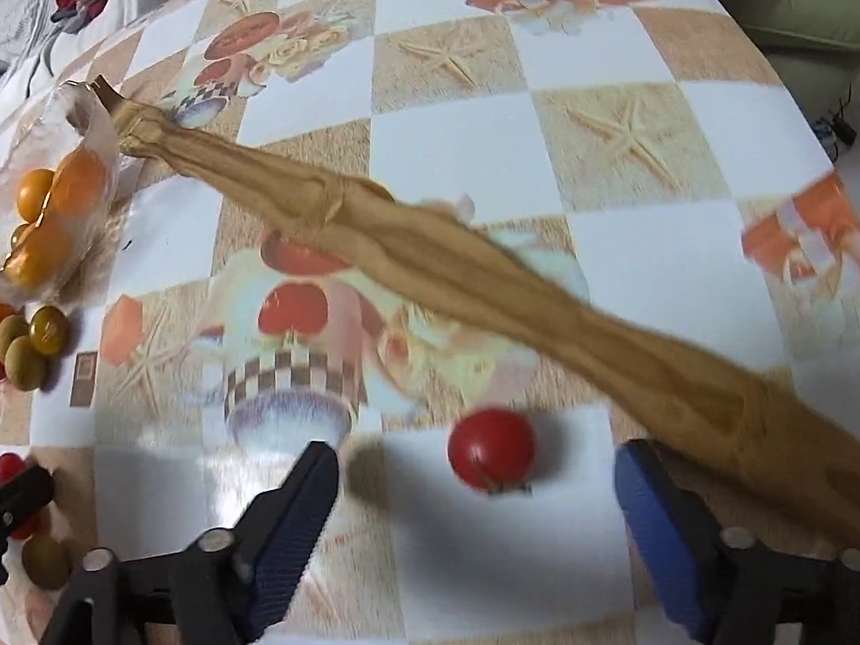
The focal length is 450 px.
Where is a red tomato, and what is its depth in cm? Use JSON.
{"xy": [492, 445], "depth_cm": 10.7}
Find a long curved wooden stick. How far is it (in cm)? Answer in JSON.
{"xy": [740, 425], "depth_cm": 11.1}
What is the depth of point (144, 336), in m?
0.147
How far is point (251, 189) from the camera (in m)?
0.153
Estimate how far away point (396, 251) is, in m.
0.137
